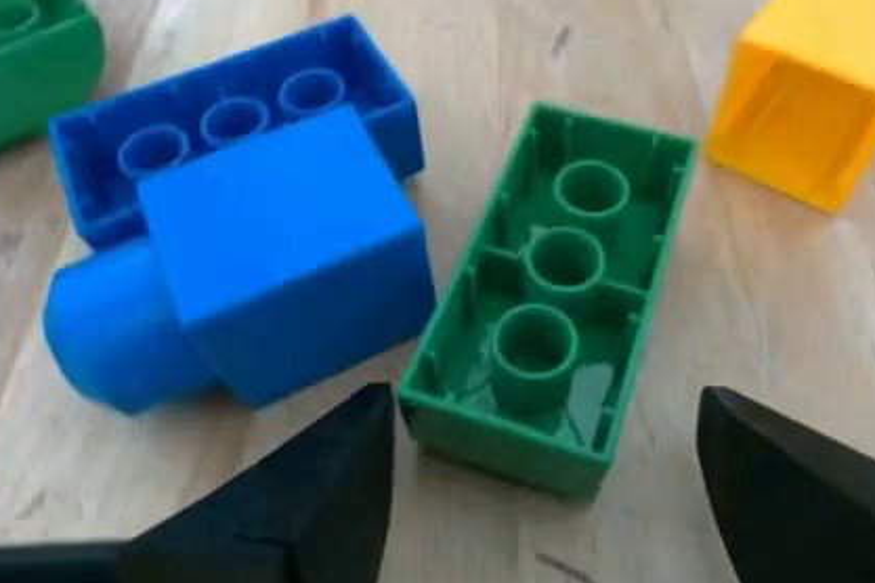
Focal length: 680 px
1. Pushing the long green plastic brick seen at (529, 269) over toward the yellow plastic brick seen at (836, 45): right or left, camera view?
Right
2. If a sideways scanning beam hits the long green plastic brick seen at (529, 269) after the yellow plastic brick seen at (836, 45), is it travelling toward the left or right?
Left
